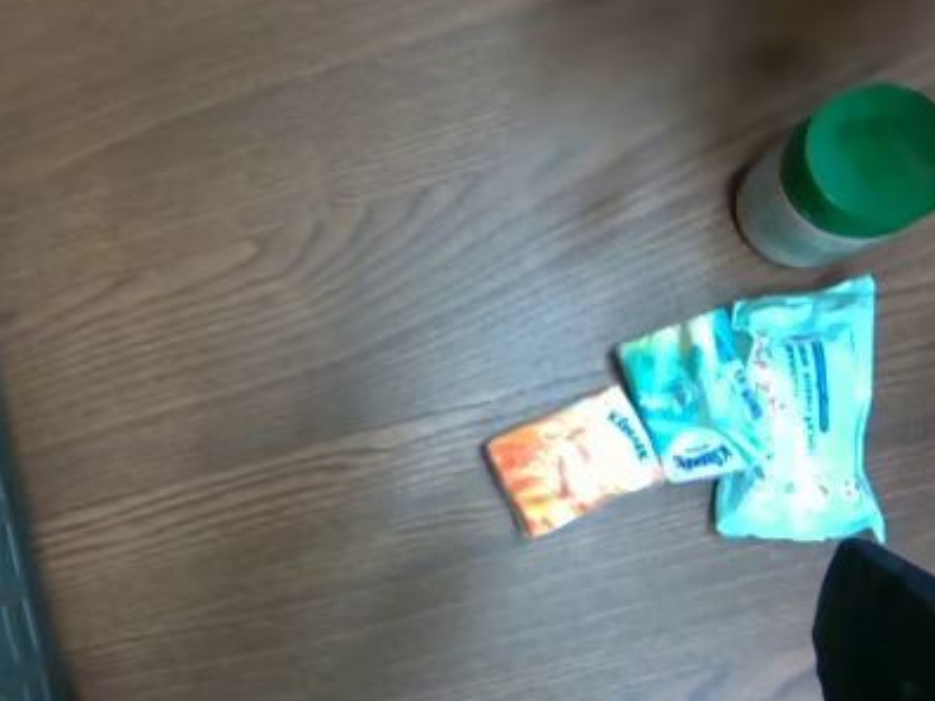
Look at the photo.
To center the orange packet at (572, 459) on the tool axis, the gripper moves 0.103 m right and 0.155 m down.
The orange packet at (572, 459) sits 0.300 m from the gripper's fingertips.
